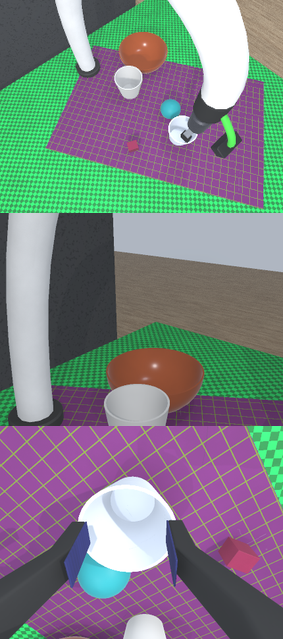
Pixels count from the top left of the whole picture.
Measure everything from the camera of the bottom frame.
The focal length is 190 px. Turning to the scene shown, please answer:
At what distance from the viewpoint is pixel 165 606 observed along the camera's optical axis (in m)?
0.331

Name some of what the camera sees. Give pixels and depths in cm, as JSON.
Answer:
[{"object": "cup", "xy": [127, 525], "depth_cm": 24.1}, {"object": "ball", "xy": [101, 579], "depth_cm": 21.9}, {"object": "block", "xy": [238, 555], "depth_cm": 23.8}]

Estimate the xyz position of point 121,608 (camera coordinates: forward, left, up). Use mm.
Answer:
(335, 33, -124)

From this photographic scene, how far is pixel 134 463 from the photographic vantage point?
21.6 cm

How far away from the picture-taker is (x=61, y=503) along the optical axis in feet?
0.796

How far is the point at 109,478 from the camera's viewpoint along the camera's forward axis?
0.226 m

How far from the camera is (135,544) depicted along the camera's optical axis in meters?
0.216

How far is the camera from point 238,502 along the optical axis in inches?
9.34

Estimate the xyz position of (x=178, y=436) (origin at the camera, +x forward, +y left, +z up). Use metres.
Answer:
(0.201, -0.040, 0.104)

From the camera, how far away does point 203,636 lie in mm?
368

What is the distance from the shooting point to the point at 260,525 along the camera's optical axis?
253 millimetres
